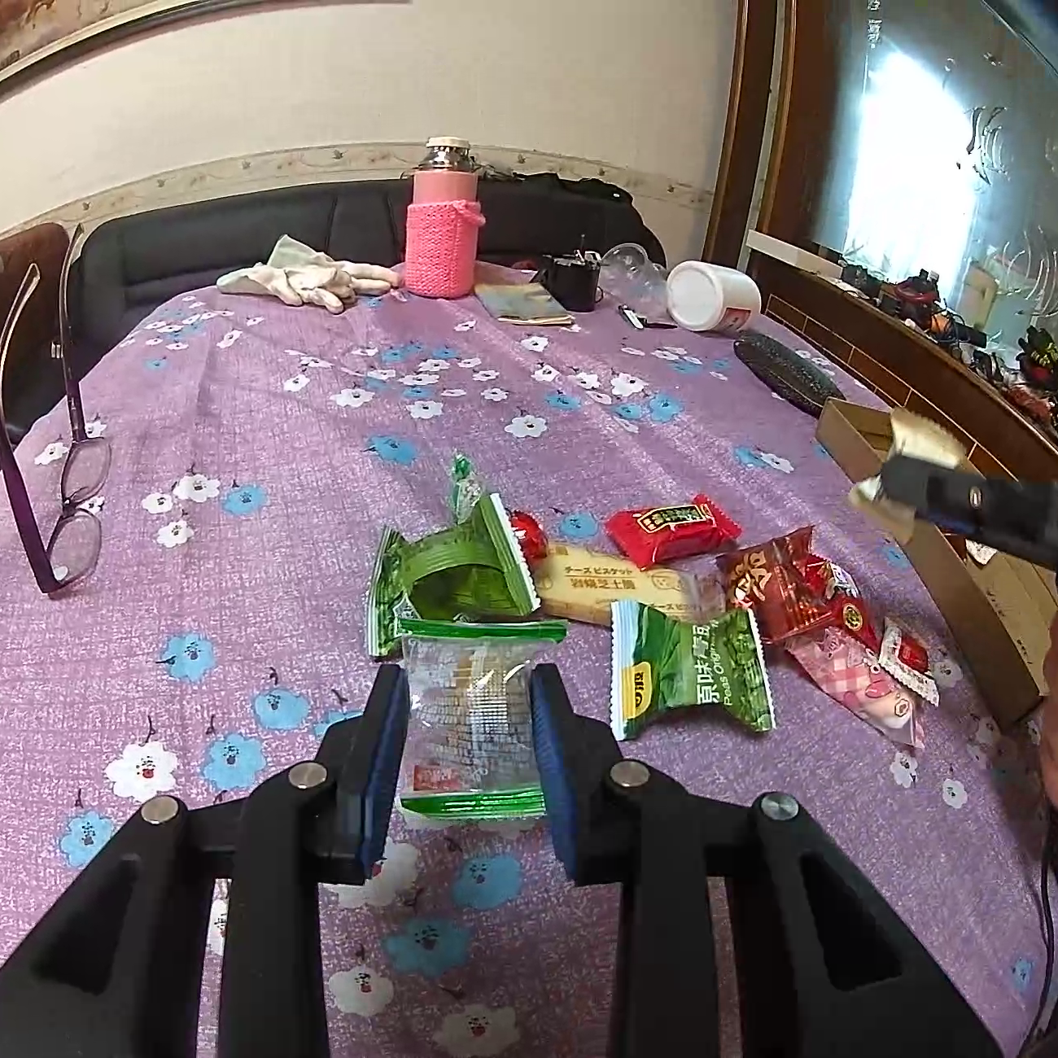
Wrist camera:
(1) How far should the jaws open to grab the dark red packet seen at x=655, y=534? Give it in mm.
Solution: It's about 24 mm across.
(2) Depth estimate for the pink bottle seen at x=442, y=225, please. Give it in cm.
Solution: The camera is 44.1 cm from the pink bottle seen at x=442, y=225.
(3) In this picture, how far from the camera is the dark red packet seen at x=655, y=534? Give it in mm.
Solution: Roughly 213 mm.
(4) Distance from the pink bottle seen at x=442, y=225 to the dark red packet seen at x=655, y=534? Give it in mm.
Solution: Roughly 414 mm.
